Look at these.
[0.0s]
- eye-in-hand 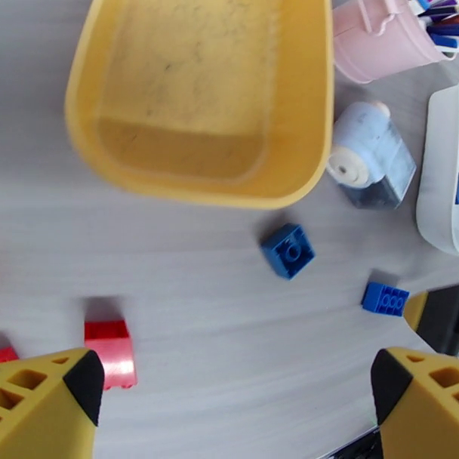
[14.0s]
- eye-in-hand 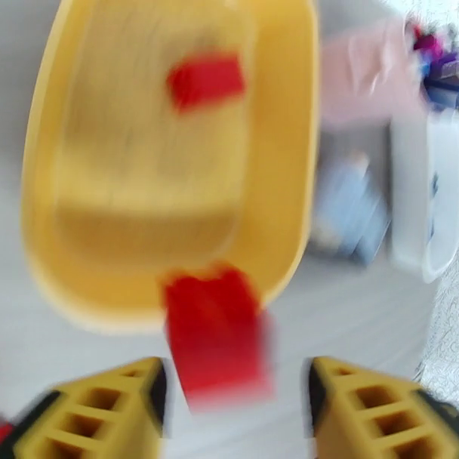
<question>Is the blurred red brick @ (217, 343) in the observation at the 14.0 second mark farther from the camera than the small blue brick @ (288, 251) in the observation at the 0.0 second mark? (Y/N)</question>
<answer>N</answer>
